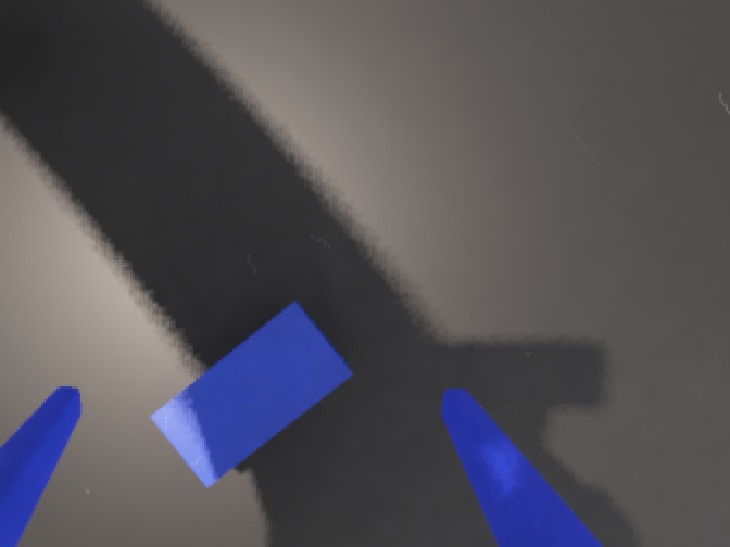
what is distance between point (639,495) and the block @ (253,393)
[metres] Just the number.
0.202

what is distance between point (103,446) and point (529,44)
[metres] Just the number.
0.294

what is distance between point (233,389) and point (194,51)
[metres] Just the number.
0.174

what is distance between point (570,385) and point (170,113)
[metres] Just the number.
0.243

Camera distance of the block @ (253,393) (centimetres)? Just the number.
26.5

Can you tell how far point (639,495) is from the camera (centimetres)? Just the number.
32.8

